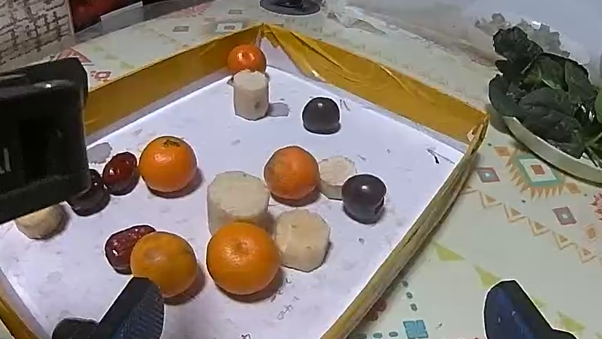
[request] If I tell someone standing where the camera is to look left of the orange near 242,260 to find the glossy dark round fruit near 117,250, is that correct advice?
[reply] Yes.
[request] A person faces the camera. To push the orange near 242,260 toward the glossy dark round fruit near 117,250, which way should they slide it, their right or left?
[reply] Right.
